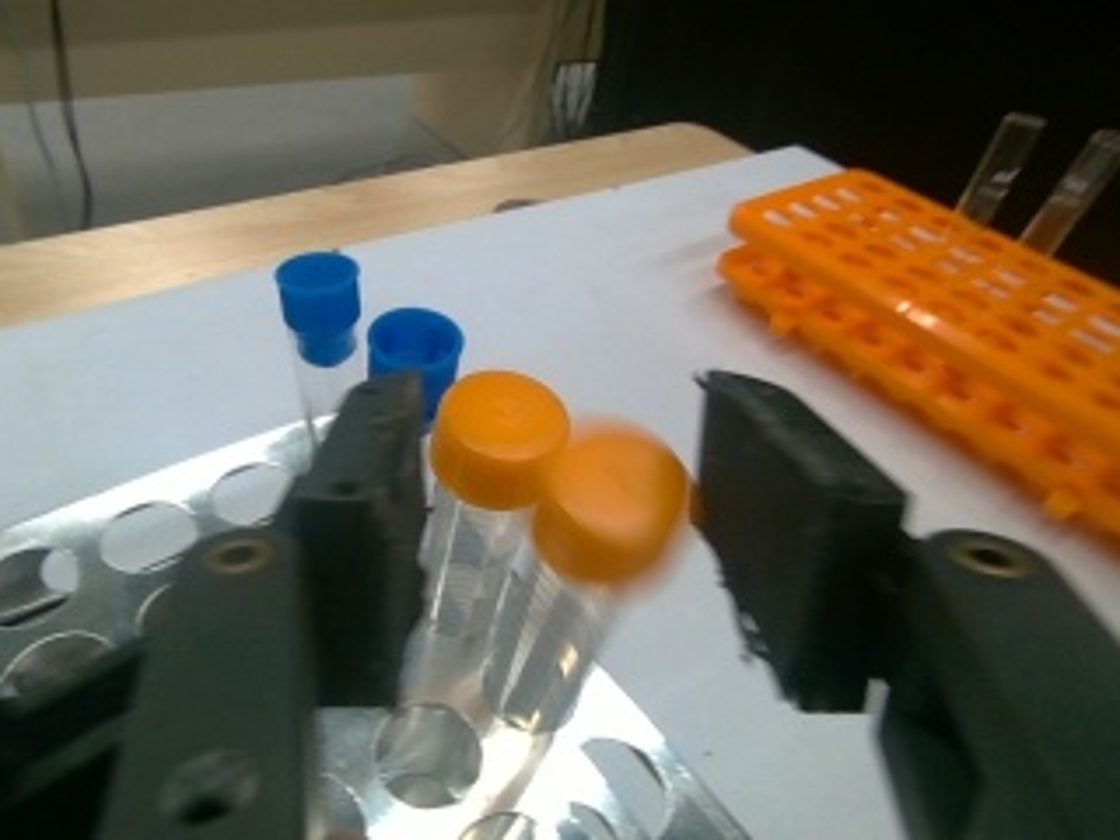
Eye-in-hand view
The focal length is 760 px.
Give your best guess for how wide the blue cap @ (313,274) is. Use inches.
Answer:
0.5 inches
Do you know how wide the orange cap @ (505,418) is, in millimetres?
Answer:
17 millimetres
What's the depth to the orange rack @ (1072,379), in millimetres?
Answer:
296 millimetres
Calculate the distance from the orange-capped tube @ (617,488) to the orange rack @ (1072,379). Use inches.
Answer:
11.3 inches
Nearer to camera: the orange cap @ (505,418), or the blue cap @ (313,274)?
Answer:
The orange cap
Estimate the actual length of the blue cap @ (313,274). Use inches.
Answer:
0.9 inches
